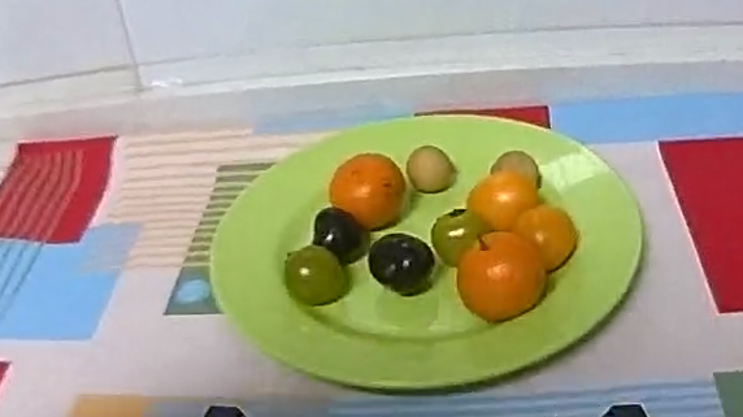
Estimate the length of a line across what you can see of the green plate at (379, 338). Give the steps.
Physical size ≈ 21.7 cm
Opposite edges: (212, 252), (641, 252)
Size in the image = 641 − 212 = 429 px
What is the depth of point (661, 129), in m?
0.487
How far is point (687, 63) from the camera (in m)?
0.489
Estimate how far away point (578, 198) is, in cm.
42.3
